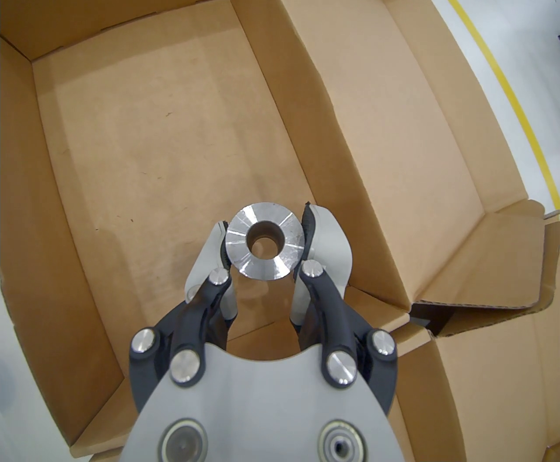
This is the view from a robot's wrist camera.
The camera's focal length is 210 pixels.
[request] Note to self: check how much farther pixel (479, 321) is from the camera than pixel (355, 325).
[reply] 2.9 centimeters.
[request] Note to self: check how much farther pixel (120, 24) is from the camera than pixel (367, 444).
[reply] 13.8 centimeters.
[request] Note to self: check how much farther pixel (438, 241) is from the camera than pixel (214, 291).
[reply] 6.2 centimeters.
